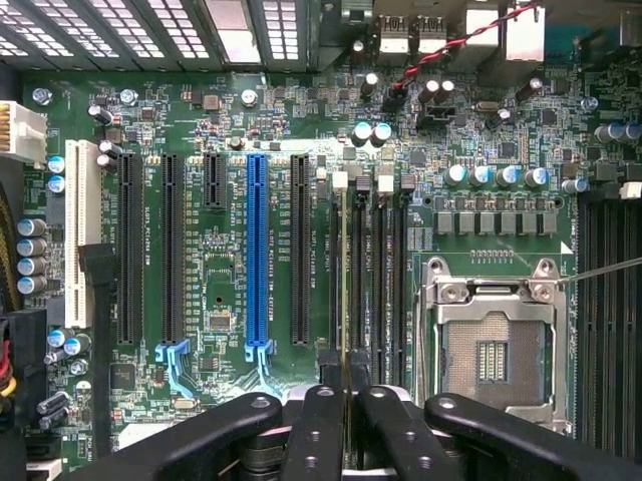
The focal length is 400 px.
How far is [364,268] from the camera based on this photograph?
0.637 ft

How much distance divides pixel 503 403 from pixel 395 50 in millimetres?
179

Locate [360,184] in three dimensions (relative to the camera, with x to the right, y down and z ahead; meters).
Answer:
(0.018, -0.027, 0.177)

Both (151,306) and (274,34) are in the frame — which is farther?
(151,306)

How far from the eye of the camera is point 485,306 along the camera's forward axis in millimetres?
192

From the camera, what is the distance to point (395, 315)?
7.68 inches

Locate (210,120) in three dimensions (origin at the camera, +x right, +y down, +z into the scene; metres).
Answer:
(-0.054, -0.062, 0.195)

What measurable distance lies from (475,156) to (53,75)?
8.41 inches

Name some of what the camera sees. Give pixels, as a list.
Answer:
- ram (344, 289)

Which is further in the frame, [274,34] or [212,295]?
[212,295]

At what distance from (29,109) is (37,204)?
4.7 centimetres

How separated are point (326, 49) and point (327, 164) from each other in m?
0.057

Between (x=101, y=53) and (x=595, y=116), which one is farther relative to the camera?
(x=595, y=116)

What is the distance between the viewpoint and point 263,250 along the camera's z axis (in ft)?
0.616

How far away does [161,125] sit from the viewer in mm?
194

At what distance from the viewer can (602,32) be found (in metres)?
0.187

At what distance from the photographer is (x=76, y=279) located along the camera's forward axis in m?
0.180

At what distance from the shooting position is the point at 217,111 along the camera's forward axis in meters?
0.195
